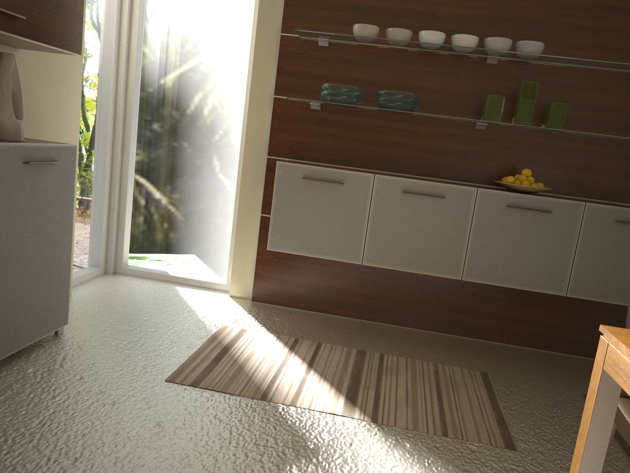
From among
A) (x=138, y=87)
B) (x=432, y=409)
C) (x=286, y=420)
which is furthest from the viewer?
(x=138, y=87)

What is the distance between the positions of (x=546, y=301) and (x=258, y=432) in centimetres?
228

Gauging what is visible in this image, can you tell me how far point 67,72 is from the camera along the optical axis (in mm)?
3179

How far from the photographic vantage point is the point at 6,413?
2.13 meters

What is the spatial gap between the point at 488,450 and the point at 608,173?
2.05m

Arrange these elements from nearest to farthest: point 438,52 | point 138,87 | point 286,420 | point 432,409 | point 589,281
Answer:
1. point 286,420
2. point 432,409
3. point 589,281
4. point 438,52
5. point 138,87

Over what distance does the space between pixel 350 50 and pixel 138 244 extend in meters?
2.12

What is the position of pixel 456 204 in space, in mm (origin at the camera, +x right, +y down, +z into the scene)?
(852, -190, 3277)

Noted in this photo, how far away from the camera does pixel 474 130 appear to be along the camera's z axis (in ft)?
11.6

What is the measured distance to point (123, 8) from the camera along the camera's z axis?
12.6ft

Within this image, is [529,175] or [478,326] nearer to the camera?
[529,175]

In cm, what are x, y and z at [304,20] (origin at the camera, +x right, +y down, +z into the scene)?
(-7, -141, 358)

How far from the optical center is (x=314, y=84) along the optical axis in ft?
11.9

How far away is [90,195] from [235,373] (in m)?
1.89

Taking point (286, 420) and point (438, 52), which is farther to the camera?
point (438, 52)

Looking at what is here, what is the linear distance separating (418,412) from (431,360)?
28.4 inches

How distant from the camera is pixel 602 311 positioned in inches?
141

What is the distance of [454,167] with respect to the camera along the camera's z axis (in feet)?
11.7

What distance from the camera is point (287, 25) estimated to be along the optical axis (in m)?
3.60

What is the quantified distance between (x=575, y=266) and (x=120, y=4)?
137 inches

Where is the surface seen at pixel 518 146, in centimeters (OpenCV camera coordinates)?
(130, -57, 350)

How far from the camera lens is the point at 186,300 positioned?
3.78 m

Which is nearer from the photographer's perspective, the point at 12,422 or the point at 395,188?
the point at 12,422
